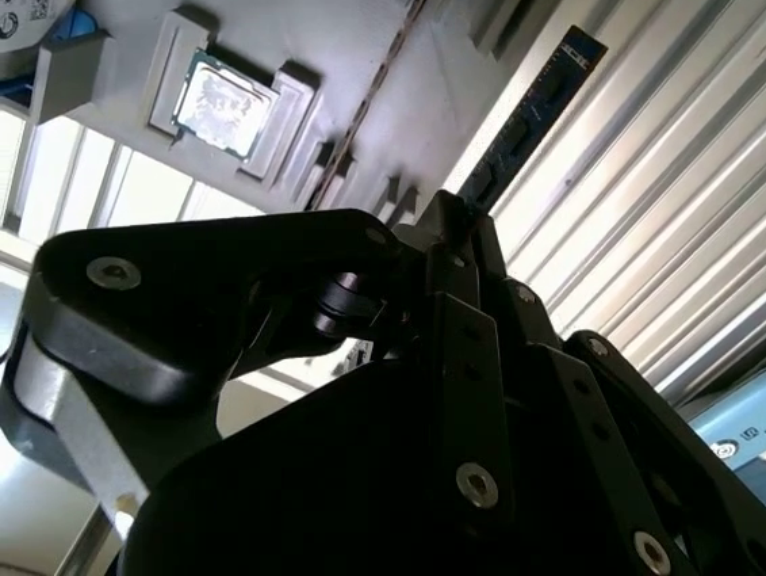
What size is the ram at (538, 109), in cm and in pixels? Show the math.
True span ≈ 5.2 cm
Opposite edges: (474, 204), (590, 36)
Span in pixels = √((590 - 474)² + (204 - 36)²) = 204 px
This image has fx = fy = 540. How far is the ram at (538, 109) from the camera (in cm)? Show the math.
Depth = focal length · true span / span in pixels = 540 · 5.2 / 204 = 13.8 cm
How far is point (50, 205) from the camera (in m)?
0.28
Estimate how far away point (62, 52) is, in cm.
20.2
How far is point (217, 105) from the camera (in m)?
0.23
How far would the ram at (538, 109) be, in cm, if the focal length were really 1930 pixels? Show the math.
Depth = focal length · true span / span in pixels = 1930 · 5.2 / 204 = 49.2 cm
